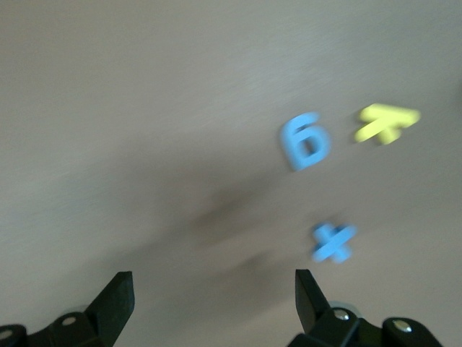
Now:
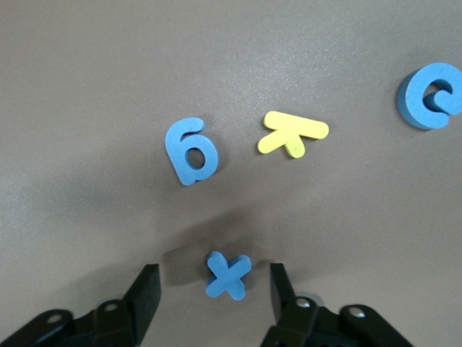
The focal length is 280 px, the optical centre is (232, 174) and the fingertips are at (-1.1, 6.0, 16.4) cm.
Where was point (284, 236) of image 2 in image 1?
[377, 206]
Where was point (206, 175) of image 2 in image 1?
[316, 160]
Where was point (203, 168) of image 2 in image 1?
[314, 154]
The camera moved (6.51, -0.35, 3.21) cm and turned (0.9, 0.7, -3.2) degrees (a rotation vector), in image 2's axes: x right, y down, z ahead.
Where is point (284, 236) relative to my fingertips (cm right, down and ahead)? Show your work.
Match in image 1: (377, 206)
Lens distortion: small
Without the rotation = (377, 206) rotated by (-0.9, -0.7, 3.2) degrees = (371, 218)
Parallax in x = 371 - 284 = 87 px
Pixels from centre = 371 - 232 = 139 px
Depth = (focal length * move right - pixels from centre * move ahead) / parallax = (280 * 6.51 - 139 * 3.21) / 87 = (1822.8 - 446.19) / 87 = 1376.61 / 87 = 15.8 cm
Right of the camera = (x - centre x) * depth / focal length = (284 - 232) * 15.8 / 280 = 2.9 cm
Down from the camera = (y - centre y) * depth / focal length = (236 - 174) * 15.8 / 280 = 3.5 cm
From the fingertips = (right, down, depth) - fingertips = (2.9, 3.5, 15.8) - (-1.1, 6.0, 16.4) = (4.0, -2.5, -0.6) cm
Would closing now pinch that exact spot? no
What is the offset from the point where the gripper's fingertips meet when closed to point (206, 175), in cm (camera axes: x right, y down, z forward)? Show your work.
Match in image 1: (316, 160)
Lens distortion: small
Without the rotation = (316, 160) rotated by (-0.9, -0.7, 3.2) degrees = (313, 169)
Parallax in x = 313 - 206 = 107 px
Pixels from centre = 313 - 232 = 81 px
Depth = (focal length * move right - pixels from centre * move ahead) / parallax = (280 * 6.51 - 81 * 3.21) / 107 = (1822.8 - 260.01) / 107 = 1562.79 / 107 = 14.6 cm
Right of the camera = (x - centre x) * depth / focal length = (206 - 232) * 14.6 / 280 = -1.4 cm
Down from the camera = (y - centre y) * depth / focal length = (175 - 174) * 14.6 / 280 = 0.1 cm
From the fingertips = (right, down, depth) - fingertips = (-1.4, 0.1, 14.6) - (-1.1, 6.0, 16.4) = (-0.3, -5.9, -1.8) cm
Would closing now pinch that exact spot? no
